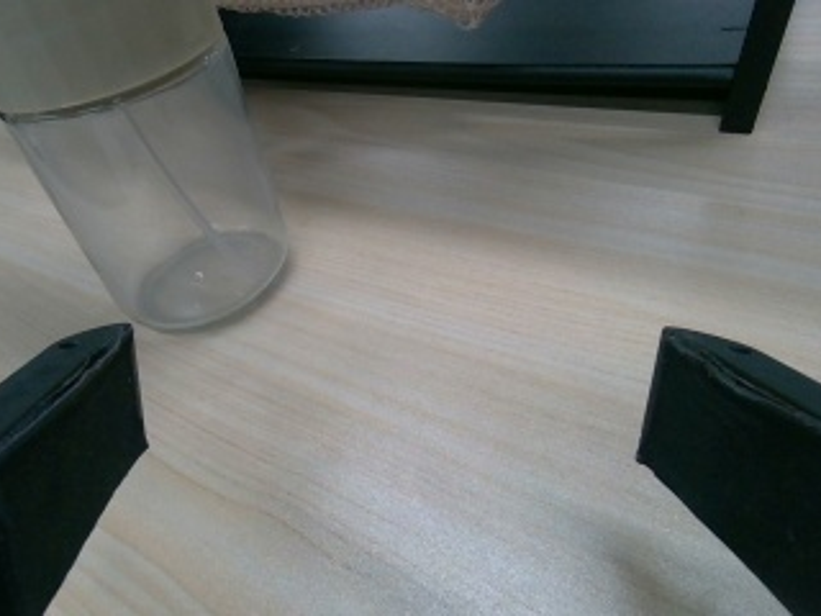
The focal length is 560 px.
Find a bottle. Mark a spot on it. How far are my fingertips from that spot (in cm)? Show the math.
Where the fingertips would meet: pixel (381, 340), depth ≈ 11.2 cm
Bottle: pixel (106, 73), depth ≈ 12.4 cm
Ahead = object depth − fingertip depth = 12.4 − 11.2 = 1.2 cm
Right of the fingertips ≈ -6.1 cm
Down from the fingertips ≈ -5.9 cm
Straight-line distance = √(ahead² + right² + down²) = √(1.2² + (-6.1)² + (-5.9)²) = 8.6 cm
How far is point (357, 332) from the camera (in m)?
0.172
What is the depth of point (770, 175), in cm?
18.5
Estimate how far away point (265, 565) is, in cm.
12.6
